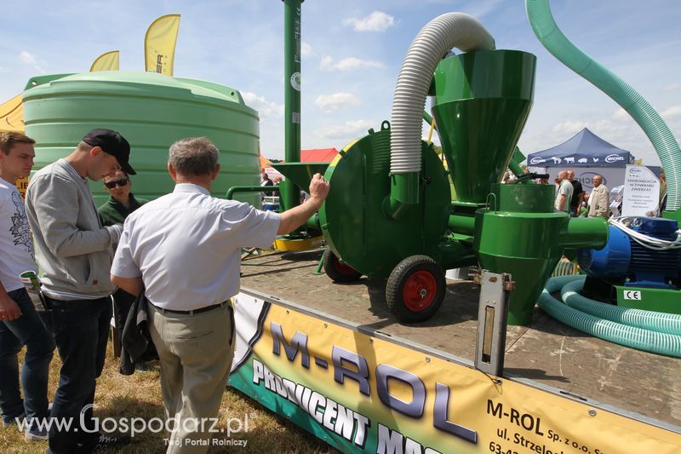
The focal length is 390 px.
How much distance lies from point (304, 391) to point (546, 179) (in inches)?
103

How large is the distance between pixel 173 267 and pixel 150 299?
240mm

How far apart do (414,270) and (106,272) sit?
6.00 ft

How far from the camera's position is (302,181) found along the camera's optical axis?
3314 millimetres

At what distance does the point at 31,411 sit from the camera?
8.21 ft

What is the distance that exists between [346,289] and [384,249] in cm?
54

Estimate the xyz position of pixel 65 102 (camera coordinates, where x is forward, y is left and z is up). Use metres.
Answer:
(3.92, 2.77, 1.25)

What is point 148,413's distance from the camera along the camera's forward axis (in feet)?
9.55

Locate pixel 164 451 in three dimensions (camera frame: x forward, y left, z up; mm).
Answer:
(2502, 1130, -1440)

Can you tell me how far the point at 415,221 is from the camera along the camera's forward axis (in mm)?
3033

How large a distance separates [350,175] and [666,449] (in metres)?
2.09

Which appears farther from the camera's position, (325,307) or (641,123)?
(641,123)

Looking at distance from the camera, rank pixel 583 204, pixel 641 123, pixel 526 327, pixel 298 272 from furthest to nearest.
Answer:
1. pixel 583 204
2. pixel 641 123
3. pixel 298 272
4. pixel 526 327

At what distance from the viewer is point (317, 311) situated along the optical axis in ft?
8.60

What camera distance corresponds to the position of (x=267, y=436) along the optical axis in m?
2.70

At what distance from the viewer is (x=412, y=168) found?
8.62 feet

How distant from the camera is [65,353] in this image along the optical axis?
2.09 m

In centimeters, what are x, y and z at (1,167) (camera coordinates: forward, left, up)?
(239, 208, 37)

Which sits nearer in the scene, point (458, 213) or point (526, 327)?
point (526, 327)

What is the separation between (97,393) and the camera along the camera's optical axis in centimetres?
316

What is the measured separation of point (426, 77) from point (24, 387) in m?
3.25

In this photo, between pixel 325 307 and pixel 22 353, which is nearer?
pixel 325 307

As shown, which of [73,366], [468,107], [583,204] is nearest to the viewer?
[73,366]
